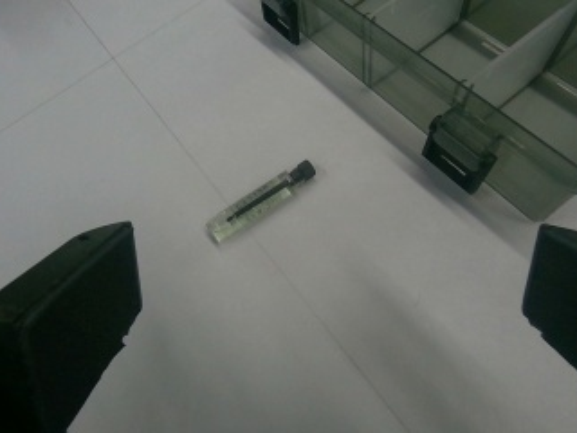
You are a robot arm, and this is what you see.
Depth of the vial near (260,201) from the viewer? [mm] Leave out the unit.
169

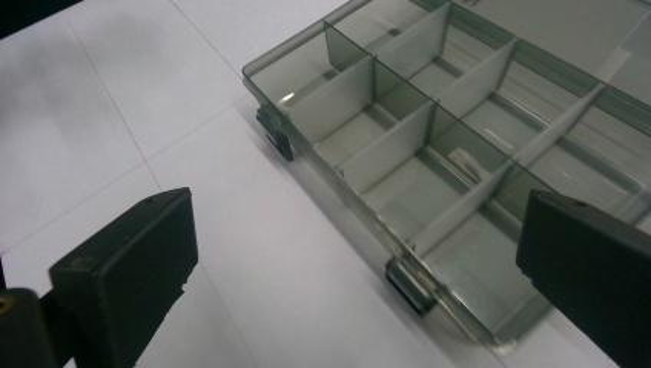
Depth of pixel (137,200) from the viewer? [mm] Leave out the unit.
221

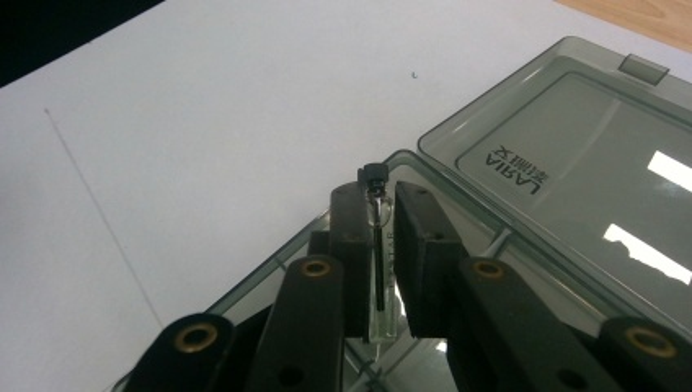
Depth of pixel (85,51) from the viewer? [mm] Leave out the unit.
268

